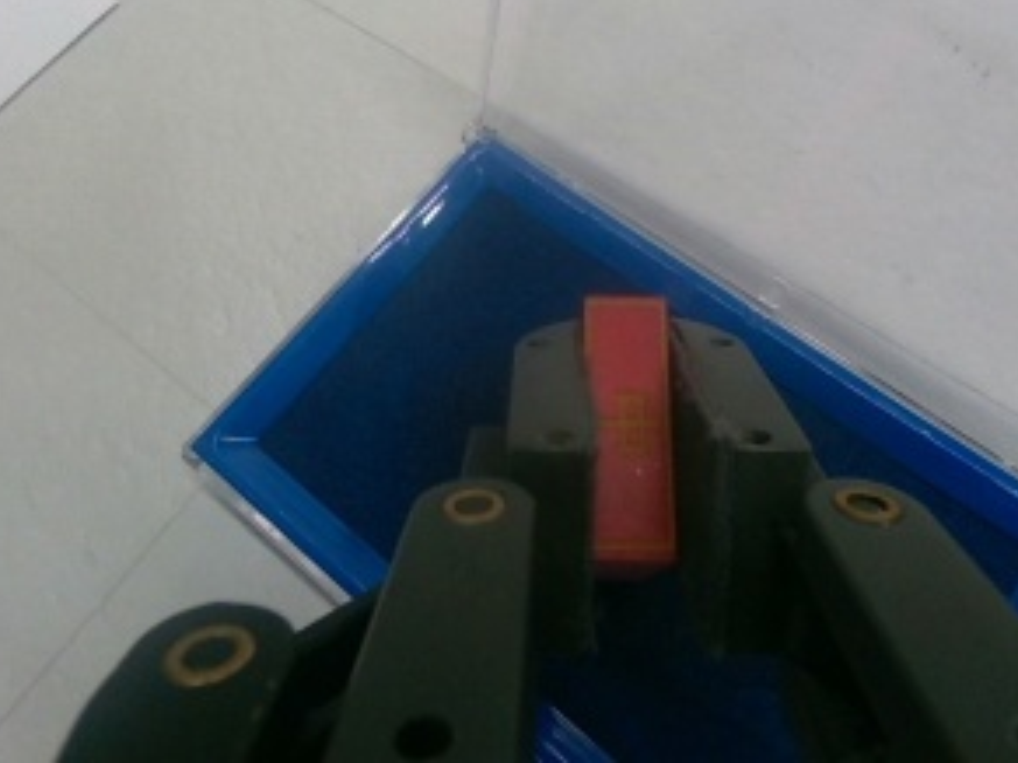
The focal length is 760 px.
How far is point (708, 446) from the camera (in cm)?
7.9
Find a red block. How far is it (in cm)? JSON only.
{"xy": [624, 320], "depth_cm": 10.5}
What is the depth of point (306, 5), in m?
0.193
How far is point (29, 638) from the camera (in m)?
0.144
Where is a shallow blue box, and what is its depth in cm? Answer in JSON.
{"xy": [337, 435], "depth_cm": 13.6}
